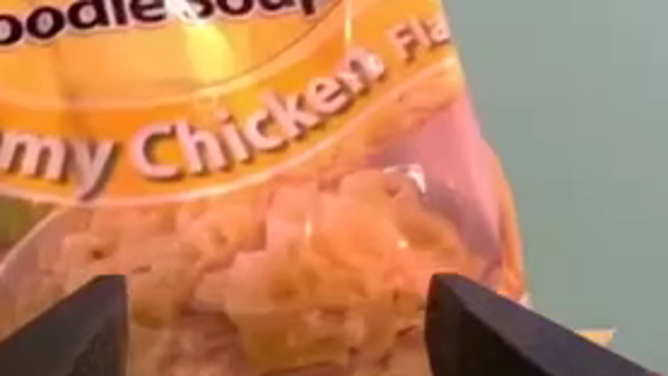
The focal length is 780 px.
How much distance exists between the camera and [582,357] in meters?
0.085

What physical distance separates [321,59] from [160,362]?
5.2cm

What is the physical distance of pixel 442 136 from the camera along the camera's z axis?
0.411ft

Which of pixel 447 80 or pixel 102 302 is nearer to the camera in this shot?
pixel 102 302

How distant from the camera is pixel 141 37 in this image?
116mm

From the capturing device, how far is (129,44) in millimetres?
115

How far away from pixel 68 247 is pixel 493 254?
6.3 cm

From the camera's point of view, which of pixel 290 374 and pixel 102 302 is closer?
pixel 102 302

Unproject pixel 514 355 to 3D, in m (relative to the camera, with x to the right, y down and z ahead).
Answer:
(0.019, 0.018, 0.087)

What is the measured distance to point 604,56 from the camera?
0.678 ft

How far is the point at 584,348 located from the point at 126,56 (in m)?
0.073

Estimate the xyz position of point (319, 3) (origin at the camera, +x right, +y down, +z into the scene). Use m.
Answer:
(-0.003, -0.029, 0.126)

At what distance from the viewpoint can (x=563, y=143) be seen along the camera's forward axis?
0.635 ft

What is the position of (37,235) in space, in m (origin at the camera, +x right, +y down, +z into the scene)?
(-0.041, 0.007, 0.105)

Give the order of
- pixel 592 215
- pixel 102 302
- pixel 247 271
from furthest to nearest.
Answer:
pixel 592 215 > pixel 247 271 > pixel 102 302

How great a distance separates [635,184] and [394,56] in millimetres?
94

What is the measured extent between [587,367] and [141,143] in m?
0.065

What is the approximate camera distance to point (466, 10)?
7.86 inches

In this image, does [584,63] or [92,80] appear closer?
[92,80]

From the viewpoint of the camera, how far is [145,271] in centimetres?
10.8

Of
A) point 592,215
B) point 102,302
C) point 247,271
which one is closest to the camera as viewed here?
point 102,302

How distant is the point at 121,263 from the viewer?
107mm

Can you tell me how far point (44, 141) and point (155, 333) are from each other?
3.2cm
